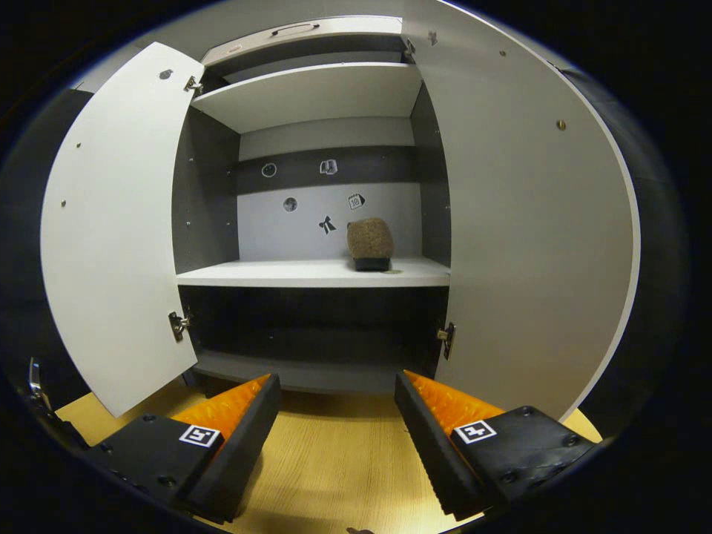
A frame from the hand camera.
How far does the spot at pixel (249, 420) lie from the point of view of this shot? 7.9 centimeters
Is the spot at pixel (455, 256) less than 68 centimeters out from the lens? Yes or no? yes
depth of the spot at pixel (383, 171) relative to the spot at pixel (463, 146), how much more 32.5 centimeters
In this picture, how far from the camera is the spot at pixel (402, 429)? 33.6 centimeters
